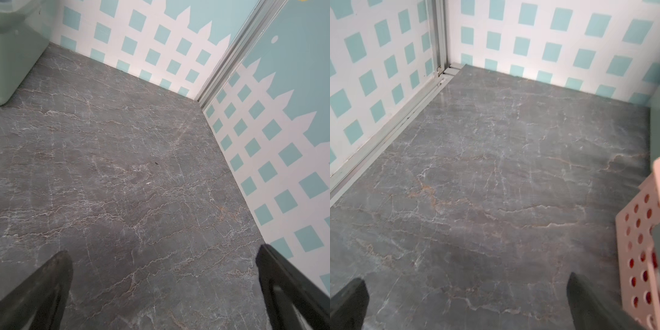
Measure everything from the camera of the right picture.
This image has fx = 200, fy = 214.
the basket seen at (638,239) L/R of the fingertips ... right
viewer distance to the basket seen at (638,239) ... 6.8 inches
